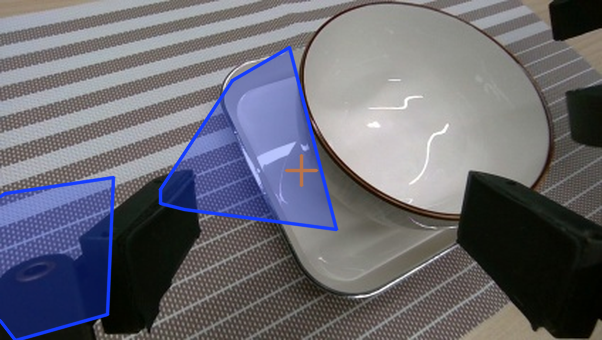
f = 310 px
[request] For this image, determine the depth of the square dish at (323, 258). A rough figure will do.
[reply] 6 inches
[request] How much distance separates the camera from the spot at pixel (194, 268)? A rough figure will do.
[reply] 6 inches
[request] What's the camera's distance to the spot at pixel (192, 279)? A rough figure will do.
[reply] 6 inches
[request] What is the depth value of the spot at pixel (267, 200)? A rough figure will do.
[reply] 6 inches
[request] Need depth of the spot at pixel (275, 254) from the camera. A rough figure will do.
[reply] 6 inches
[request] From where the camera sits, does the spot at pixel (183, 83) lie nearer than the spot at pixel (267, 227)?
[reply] no
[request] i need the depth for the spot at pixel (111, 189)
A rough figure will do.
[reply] 7 inches
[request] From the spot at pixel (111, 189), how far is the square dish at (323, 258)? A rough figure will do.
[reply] 5 inches
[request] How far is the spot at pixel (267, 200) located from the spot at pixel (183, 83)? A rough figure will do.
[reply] 4 inches
